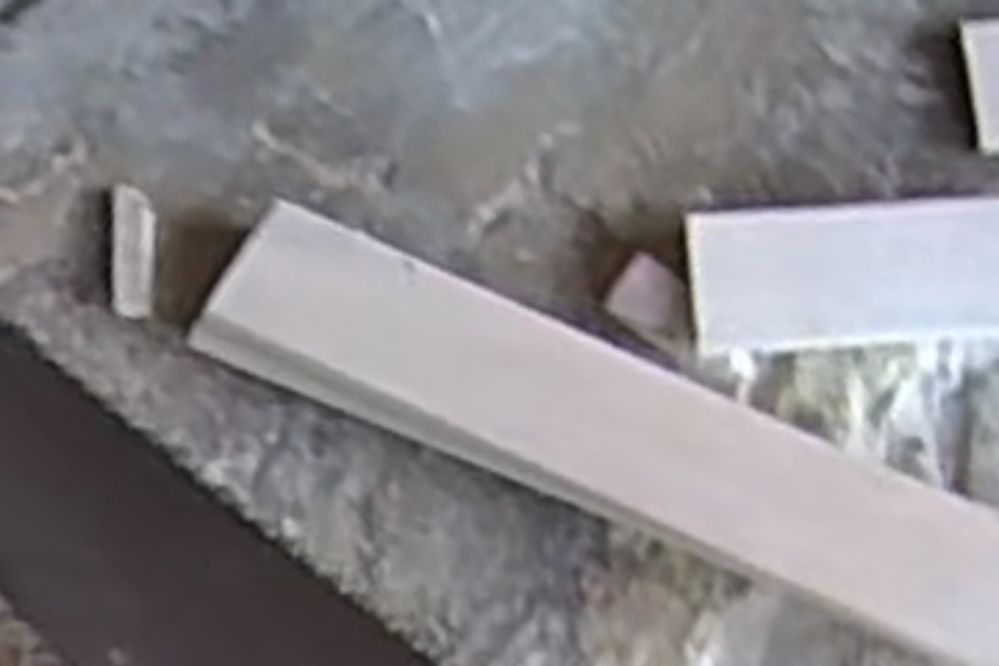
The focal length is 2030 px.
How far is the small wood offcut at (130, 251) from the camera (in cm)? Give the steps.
Endpoints: (133, 186), (133, 319)
Real span: about 3.5 cm
Span in pixels = 319 - 186 = 133 px
Depth = focal length * real span / span in pixels = 2030 * 3.5 / 133 = 53.4 cm
